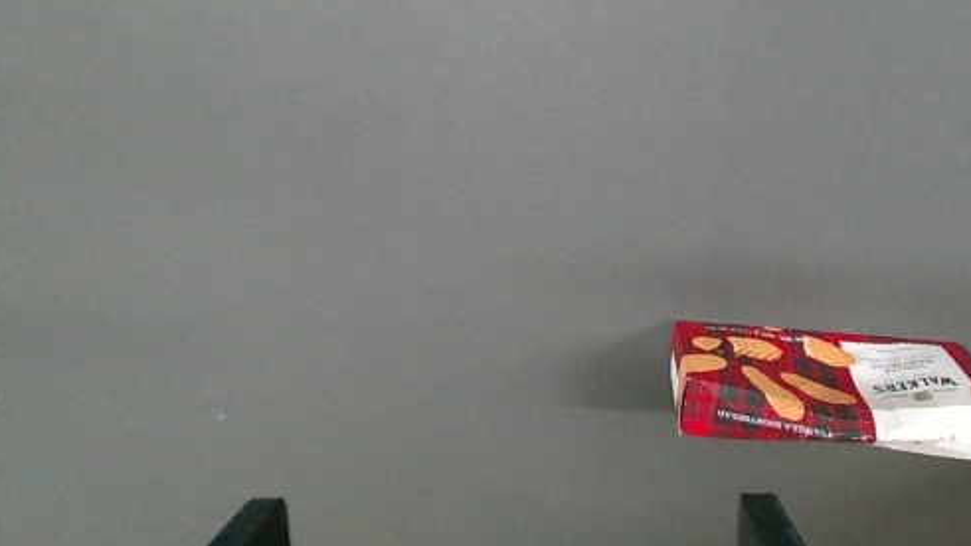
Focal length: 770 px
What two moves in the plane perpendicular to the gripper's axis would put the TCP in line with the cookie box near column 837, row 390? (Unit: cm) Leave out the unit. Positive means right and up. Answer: (+19.5, -9.3)
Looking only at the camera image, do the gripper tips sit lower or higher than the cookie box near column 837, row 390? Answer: lower
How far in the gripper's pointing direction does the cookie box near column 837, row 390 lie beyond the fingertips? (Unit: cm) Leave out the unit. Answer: 33.3
